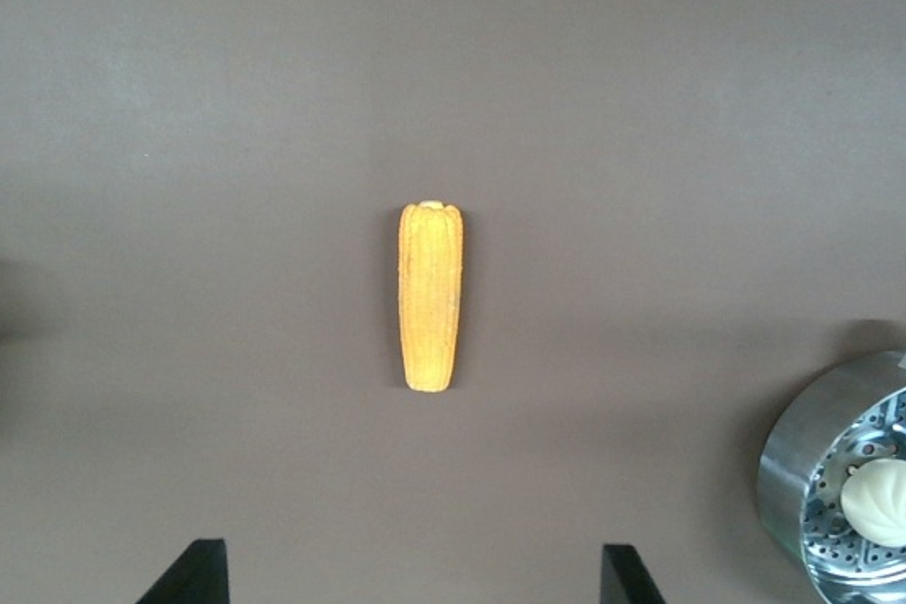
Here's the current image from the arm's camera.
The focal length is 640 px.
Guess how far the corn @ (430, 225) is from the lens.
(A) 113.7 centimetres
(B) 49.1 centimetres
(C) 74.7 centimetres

B

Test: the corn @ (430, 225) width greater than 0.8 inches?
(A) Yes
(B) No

A

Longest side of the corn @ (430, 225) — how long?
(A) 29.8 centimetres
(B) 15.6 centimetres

B

